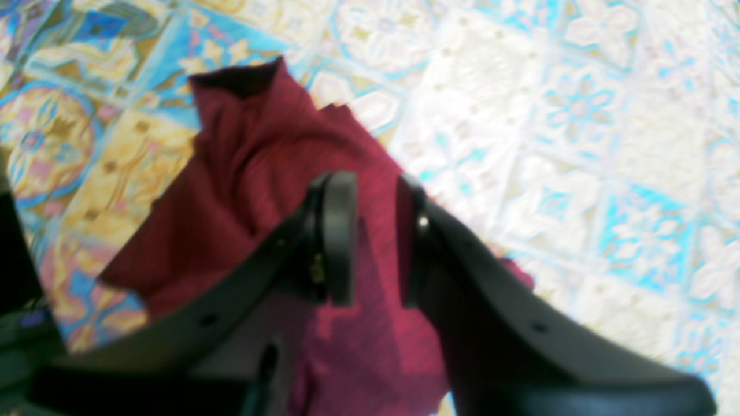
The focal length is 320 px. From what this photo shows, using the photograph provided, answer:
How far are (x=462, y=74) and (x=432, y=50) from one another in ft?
0.094

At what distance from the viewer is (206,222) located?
0.624 ft

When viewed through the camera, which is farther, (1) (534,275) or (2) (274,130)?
(1) (534,275)

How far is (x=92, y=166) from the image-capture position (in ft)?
0.634

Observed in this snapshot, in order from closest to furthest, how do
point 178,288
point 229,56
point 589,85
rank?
point 178,288, point 229,56, point 589,85

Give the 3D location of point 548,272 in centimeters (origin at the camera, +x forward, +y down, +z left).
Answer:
(23.8, 4.8, -13.5)

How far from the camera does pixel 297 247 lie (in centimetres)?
8.4

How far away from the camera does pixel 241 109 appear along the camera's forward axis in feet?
0.679

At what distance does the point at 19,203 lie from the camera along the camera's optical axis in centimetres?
18.5

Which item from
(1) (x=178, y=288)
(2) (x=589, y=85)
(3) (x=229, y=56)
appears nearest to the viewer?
(1) (x=178, y=288)

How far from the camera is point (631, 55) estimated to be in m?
0.268

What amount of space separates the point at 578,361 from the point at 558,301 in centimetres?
22.5

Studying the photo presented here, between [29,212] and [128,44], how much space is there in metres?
0.119

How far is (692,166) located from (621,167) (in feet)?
0.237

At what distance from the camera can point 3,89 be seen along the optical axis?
187mm

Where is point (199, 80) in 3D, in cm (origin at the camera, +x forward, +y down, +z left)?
(20.6, -8.4, 11.1)

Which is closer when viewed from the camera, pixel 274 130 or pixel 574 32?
pixel 274 130

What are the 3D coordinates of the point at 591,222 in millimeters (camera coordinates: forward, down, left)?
(248, 11, -174)

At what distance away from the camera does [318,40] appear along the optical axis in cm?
22.5

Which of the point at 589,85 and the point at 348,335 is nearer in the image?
the point at 348,335

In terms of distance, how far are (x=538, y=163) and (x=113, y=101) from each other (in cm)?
29.8

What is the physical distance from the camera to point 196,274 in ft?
0.623

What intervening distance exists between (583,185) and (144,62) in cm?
32.7
